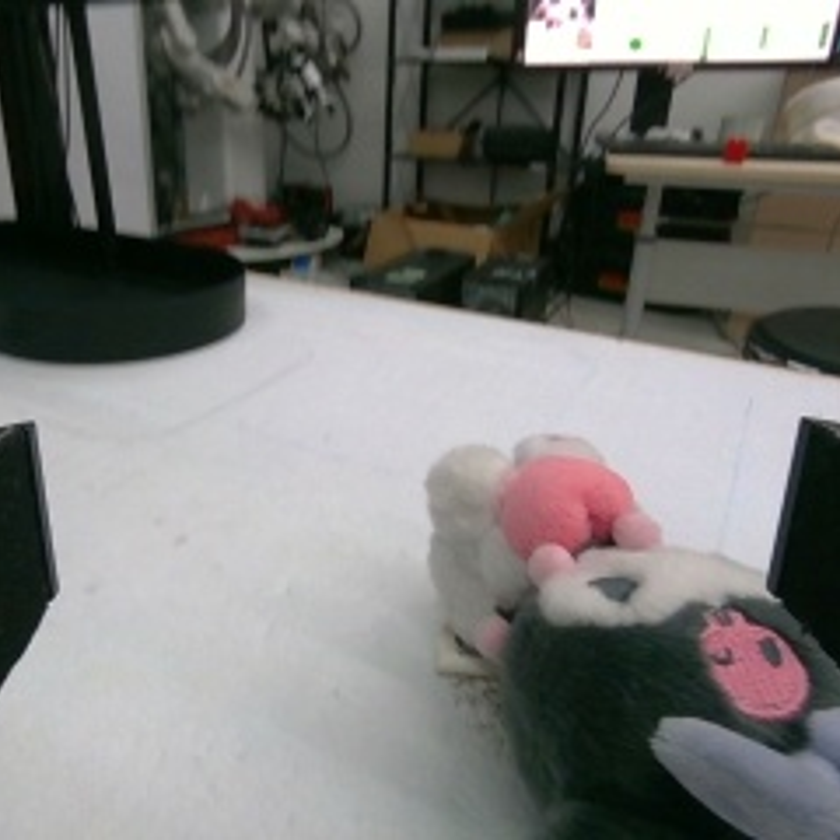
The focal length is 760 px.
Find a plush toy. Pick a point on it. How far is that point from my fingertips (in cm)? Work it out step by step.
Where the fingertips would meet: at (389, 463), depth ~ 11.2 cm
Plush toy: at (537, 502), depth ~ 16.5 cm
Ahead = object depth - fingertip depth = 16.5 - 11.2 = 5.3 cm
Right of the fingertips ~ 3.6 cm
Down from the fingertips ~ 1.2 cm
Total distance = sqrt(ahead**2 + right**2 + down**2) = sqrt(5.3**2 + 3.6**2 + 1.2**2) = 6.5 cm
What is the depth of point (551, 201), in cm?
265.4
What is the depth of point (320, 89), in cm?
292.0
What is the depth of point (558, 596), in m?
0.141
